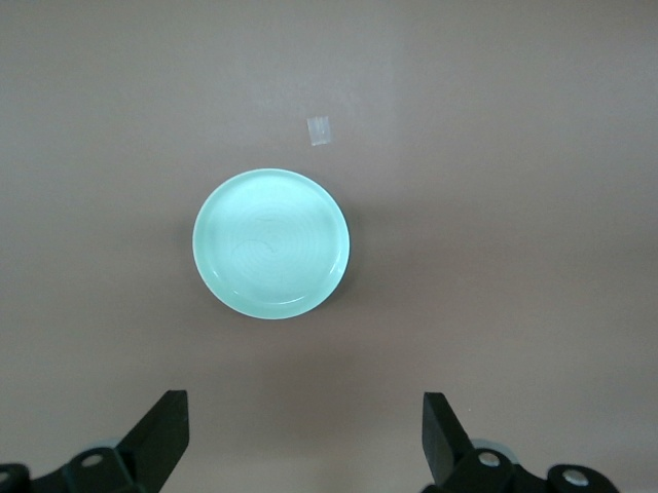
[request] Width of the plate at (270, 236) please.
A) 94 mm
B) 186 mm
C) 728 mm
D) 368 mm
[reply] B
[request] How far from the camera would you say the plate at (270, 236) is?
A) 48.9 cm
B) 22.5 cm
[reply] A
